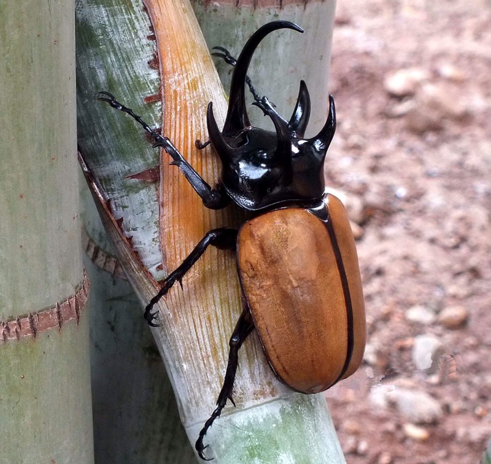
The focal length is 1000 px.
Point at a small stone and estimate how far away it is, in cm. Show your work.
Position in the image: (416, 406)
Edge pixels: (387, 393), (440, 417)
Apparent span = √((440 − 387)² + (417 − 393)²) = 58 px
Physical span ≈ 2.5 cm
Depth = focal length × physical span ÷ apparent span = 1000 × 2.5 ÷ 58 = 43.1 cm
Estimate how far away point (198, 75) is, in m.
0.22
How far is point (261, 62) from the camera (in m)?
0.26
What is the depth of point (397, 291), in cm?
50.3
